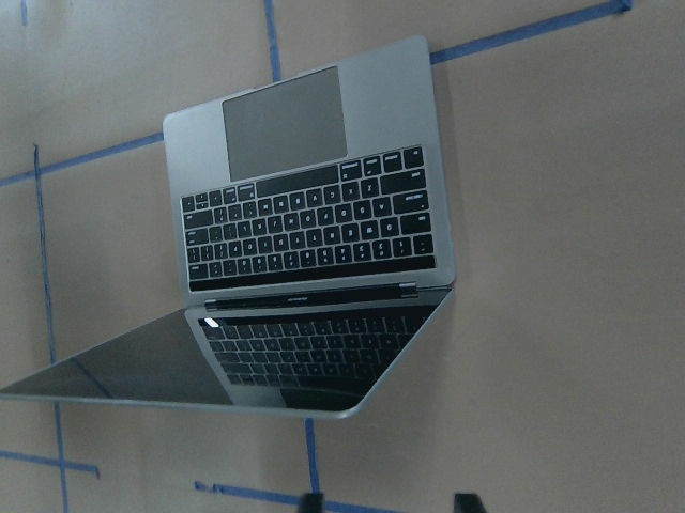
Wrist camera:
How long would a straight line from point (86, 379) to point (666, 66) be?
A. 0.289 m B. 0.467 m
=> B
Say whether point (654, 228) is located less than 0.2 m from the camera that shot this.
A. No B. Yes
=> A
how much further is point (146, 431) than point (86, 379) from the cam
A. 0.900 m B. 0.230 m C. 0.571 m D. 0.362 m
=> B
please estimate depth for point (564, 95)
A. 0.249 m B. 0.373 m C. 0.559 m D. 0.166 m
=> B
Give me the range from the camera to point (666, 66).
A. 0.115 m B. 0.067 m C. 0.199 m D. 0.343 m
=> D
